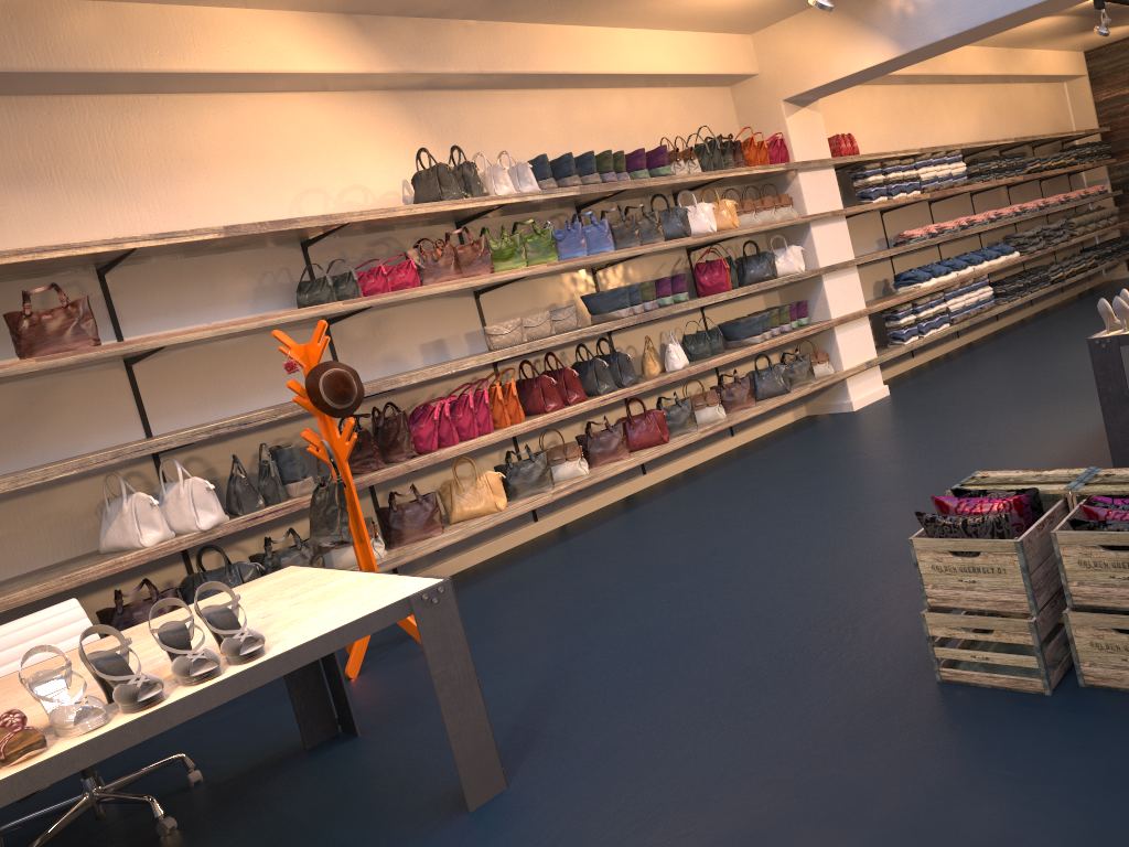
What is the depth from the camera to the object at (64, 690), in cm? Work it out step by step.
Edge pixels: (32, 648), (89, 731)
Actual size across the view ≈ 26.4 cm
Apparent size = √((89 − 32)² + (731 − 648)²) = 101 px
Focal length ≈ 960 px
Depth = focal length × actual size / apparent size = 960 × 26.4 / 101 = 250.9 cm
